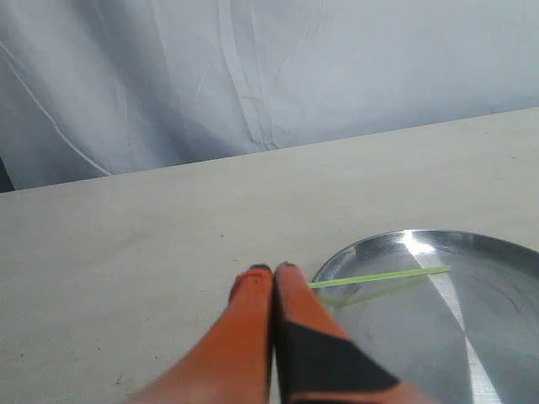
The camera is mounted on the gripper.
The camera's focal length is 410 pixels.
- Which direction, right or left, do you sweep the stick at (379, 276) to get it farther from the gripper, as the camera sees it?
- Right.
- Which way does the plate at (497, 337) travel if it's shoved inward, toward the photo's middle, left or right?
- Left.
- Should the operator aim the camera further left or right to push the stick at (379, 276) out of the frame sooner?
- Left.
